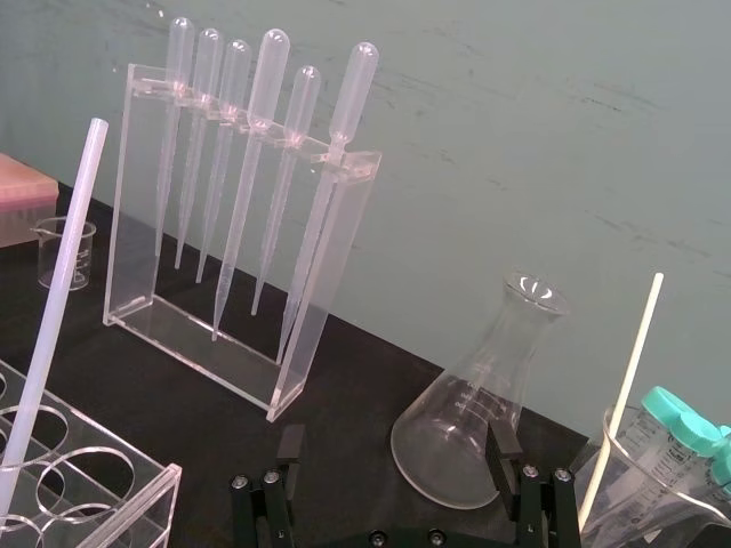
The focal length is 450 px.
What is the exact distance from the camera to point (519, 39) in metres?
0.555

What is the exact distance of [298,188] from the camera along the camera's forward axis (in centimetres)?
70.4

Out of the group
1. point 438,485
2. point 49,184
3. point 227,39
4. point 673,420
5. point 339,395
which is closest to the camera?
point 673,420

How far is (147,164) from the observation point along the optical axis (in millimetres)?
298

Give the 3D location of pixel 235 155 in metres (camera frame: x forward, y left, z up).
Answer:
(0.680, 0.203, 0.190)

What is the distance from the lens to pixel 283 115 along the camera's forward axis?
0.682 m

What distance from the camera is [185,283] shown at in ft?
1.387

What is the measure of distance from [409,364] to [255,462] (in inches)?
7.17

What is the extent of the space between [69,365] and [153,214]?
116mm

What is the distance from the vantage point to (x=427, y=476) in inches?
11.55

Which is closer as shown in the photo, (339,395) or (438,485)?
(438,485)

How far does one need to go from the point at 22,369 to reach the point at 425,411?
260 millimetres

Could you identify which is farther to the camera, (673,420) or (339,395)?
(339,395)

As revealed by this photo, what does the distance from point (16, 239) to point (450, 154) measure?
1.645ft

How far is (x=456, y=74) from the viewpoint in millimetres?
590

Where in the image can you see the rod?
[51,309]

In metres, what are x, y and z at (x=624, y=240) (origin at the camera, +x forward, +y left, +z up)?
(0.585, -0.332, 0.054)

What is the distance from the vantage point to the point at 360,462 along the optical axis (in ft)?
0.992
